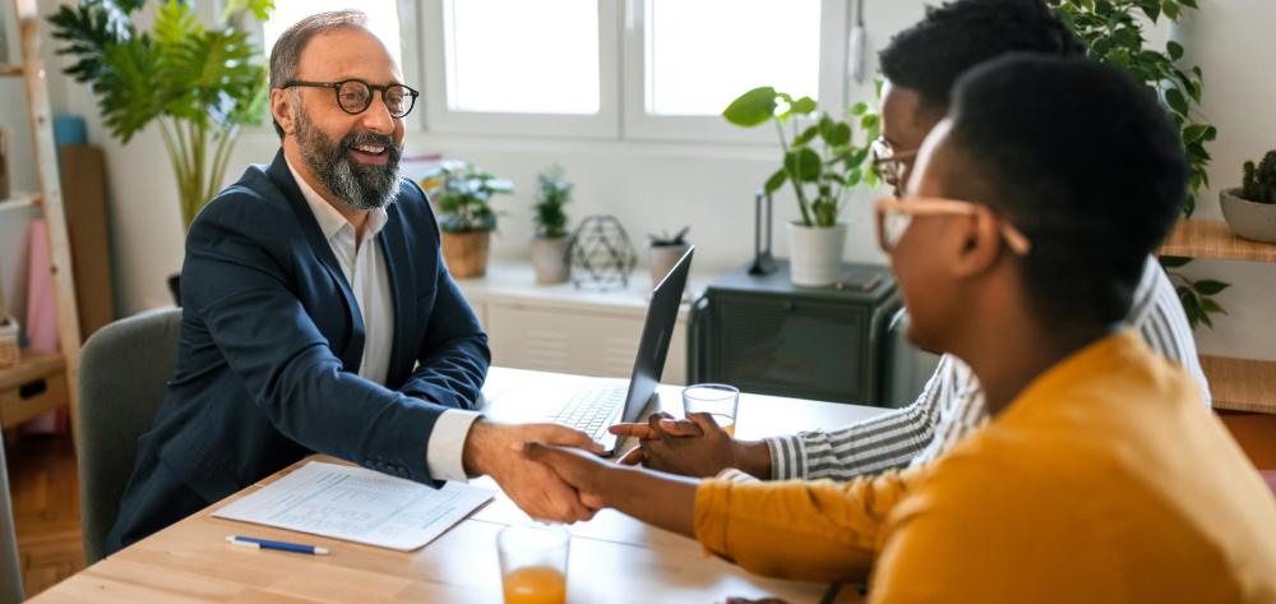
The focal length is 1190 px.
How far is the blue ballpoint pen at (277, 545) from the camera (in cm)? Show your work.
Edge pixels: (226, 539), (329, 553)
Actual span parallel to the image plane ≈ 12.8 cm
Span in the image = √((329 − 226)² + (553 − 539)²) = 104 px
Distance = focal length × actual span / span in the image = 1190 × 12.8 / 104 = 146.5 cm
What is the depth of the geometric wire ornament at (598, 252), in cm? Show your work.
Edge pixels: (603, 214), (603, 290)
Actual span parallel to the image plane ≈ 24.9 cm
Span in the image = 290 − 214 = 76 px
Distance = focal length × actual span / span in the image = 1190 × 24.9 / 76 = 389.9 cm
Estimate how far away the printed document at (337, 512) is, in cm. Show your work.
Edge pixels: (213, 515), (494, 492)
Actual span parallel to the image plane ≈ 37.9 cm
Span in the image = √((494 − 213)² + (515 − 492)²) = 282 px
Distance = focal length × actual span / span in the image = 1190 × 37.9 / 282 = 159.9 cm
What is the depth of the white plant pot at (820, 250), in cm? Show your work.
Edge pixels: (817, 226), (817, 287)
Actual span parallel to the image plane ≈ 16.8 cm
Span in the image = 287 − 226 = 61 px
Distance = focal length × actual span / span in the image = 1190 × 16.8 / 61 = 327.7 cm
